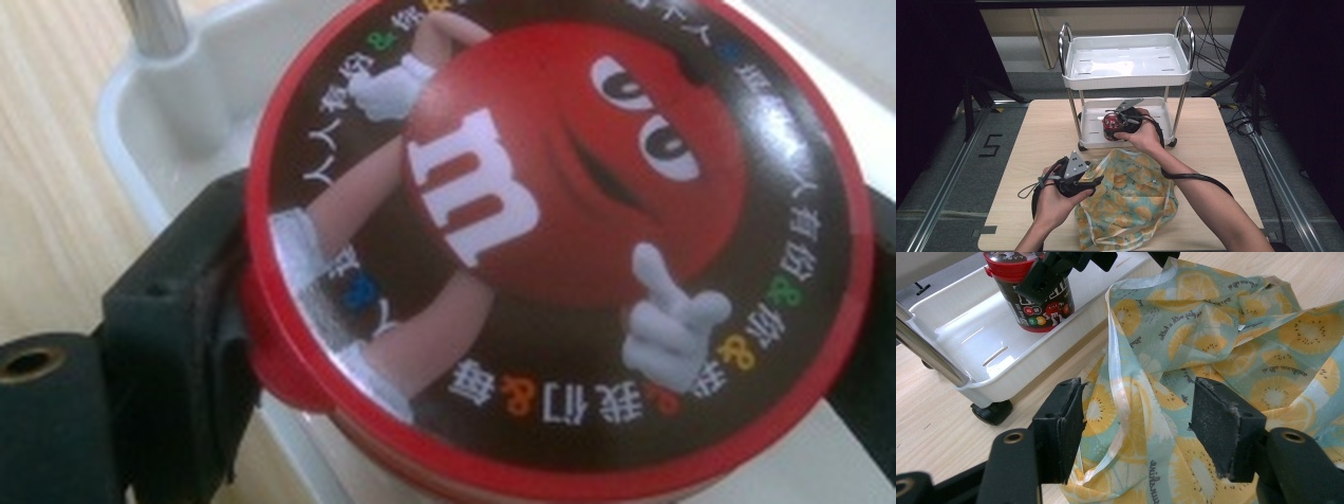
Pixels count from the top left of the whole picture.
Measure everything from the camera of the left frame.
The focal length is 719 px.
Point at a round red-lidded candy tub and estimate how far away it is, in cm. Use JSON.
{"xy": [555, 239], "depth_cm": 7.5}
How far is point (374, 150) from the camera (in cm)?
7.8
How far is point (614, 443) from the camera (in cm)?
6.6
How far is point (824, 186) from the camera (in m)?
0.08
